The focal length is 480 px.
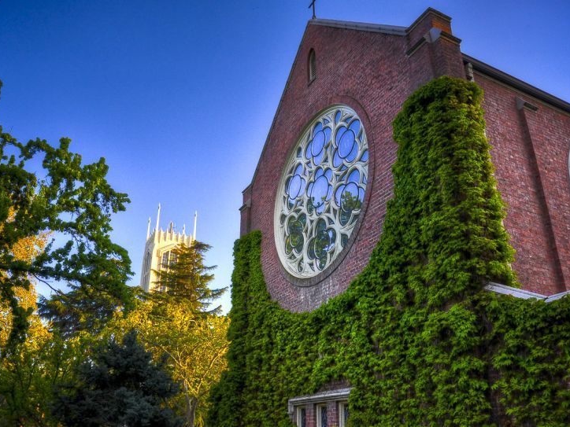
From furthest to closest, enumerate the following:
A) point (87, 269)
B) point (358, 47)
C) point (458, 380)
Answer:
point (358, 47) → point (87, 269) → point (458, 380)

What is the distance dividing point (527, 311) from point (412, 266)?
8.94 feet

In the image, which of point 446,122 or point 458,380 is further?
point 446,122

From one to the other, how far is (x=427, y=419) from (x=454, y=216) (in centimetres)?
345

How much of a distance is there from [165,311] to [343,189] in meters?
22.0

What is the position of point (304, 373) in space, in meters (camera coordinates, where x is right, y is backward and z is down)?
(0.48, -11.72, 3.94)

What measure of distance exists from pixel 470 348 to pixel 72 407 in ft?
31.7

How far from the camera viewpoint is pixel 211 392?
1505cm

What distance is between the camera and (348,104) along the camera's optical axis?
43.1 ft

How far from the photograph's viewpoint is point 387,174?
1086 cm

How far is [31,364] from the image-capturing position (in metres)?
16.6

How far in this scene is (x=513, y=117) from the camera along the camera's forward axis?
11.4 meters

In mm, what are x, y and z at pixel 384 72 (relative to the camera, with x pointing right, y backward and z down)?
(2454, -11754, -3470)

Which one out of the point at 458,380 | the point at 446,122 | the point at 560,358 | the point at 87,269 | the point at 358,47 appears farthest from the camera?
the point at 358,47

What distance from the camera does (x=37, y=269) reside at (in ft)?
32.9

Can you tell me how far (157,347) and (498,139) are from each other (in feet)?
60.5

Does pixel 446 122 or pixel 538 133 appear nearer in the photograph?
pixel 446 122

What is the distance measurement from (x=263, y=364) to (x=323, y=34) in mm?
10409

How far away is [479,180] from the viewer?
28.3ft

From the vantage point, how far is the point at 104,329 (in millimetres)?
23174

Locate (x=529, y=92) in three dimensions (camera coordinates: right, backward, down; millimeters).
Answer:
(6169, -12049, -3059)

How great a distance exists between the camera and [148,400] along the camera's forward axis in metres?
12.1
